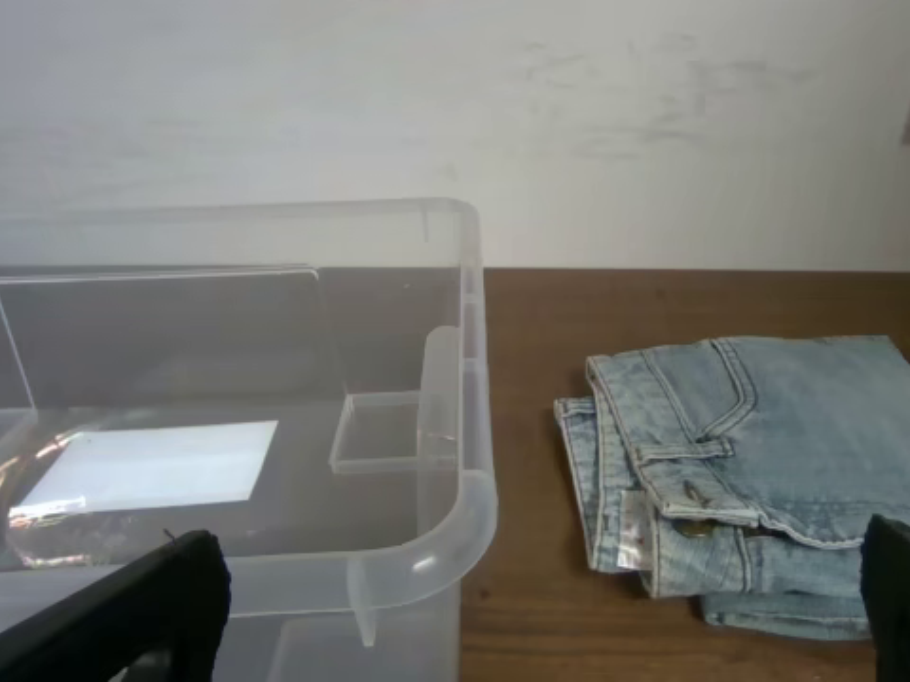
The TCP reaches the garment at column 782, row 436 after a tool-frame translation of 14.1cm right, 11.4cm down and 20.9cm forward.
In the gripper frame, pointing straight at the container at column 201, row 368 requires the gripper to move down.
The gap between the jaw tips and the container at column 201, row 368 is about 37.2cm.
